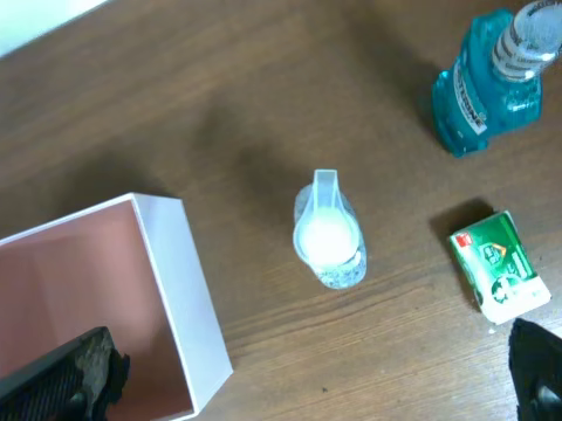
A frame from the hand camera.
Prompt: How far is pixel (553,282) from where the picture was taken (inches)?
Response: 13.4

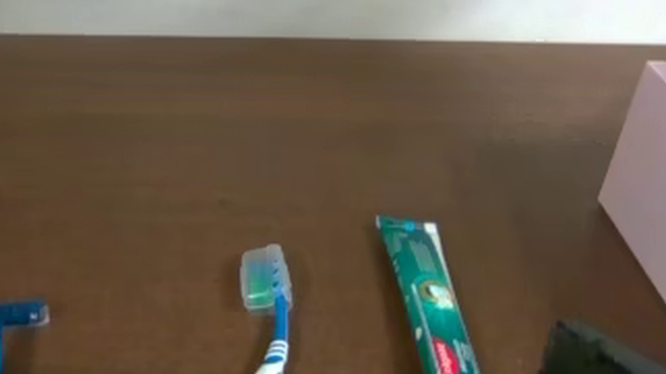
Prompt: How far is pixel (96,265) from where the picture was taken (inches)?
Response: 13.9

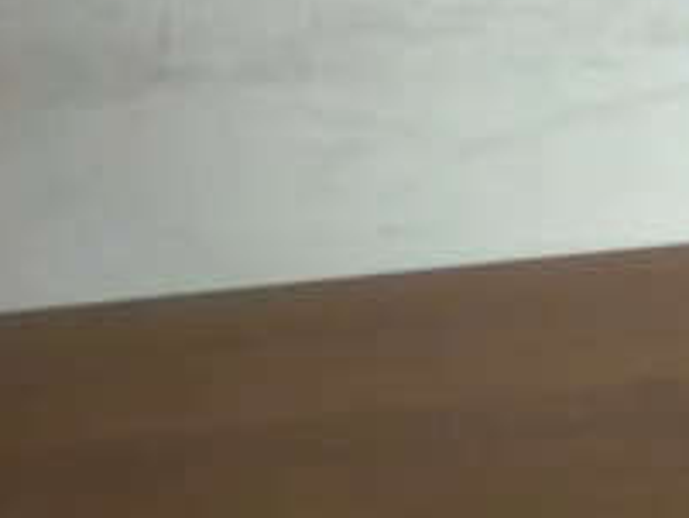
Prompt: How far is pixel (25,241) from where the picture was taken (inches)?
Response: 26.0

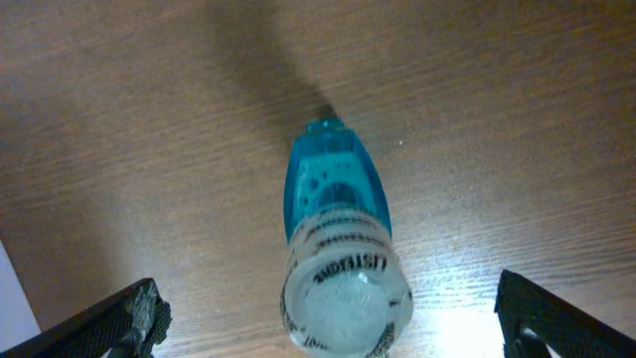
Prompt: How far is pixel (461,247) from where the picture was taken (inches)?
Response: 10.0

